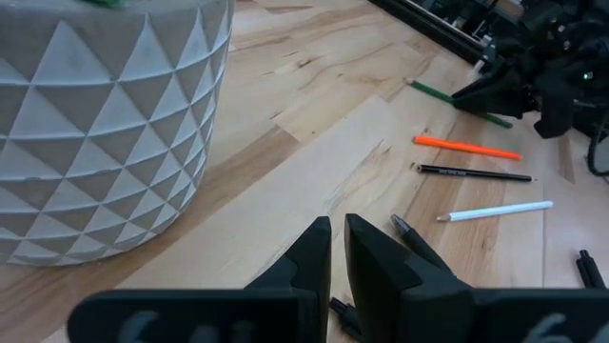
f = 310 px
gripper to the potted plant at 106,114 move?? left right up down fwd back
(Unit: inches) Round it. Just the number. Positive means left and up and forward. [3, 2, 0]
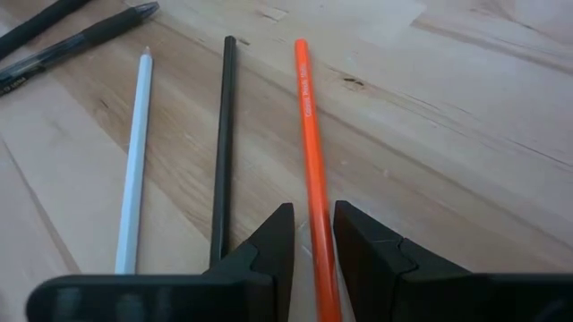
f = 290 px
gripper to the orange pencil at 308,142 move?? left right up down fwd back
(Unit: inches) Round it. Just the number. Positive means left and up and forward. [0, 1, 1]
